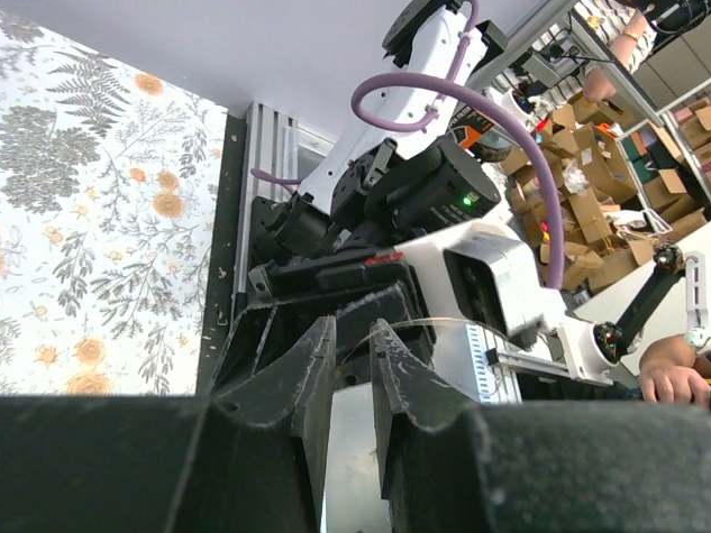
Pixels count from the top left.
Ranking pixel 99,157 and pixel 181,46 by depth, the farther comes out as pixel 181,46.
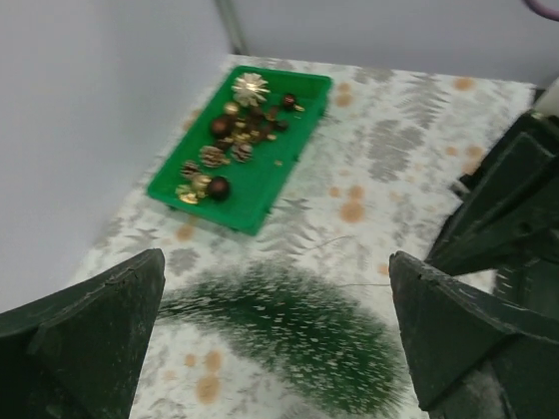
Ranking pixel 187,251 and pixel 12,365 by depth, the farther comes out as pixel 187,251.
